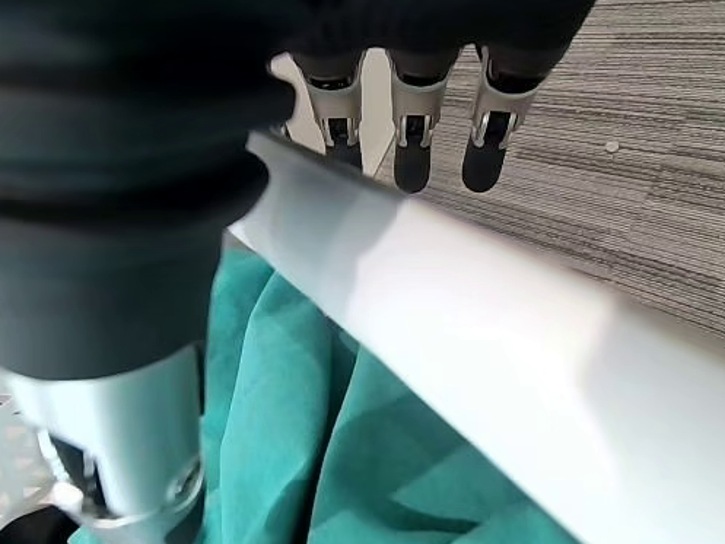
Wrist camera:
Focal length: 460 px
closest to cam between the spot at 111,3 and the spot at 320,19? -> The spot at 111,3
what is distance of the spot at 683,199 to the camera
(in centimeters) -> 53.1 centimeters
Depth to the spot at 575,393, please. (in centimeters) -> 5.8 centimeters
Find the distance between the spot at 193,429 and the camera. (in centimeters) -> 6.8 centimeters
what depth is the spot at 184,390 at
(in centimeters) -> 6.3 centimeters
What's the depth to the spot at 533,487 in centimeters? -> 6.3 centimeters
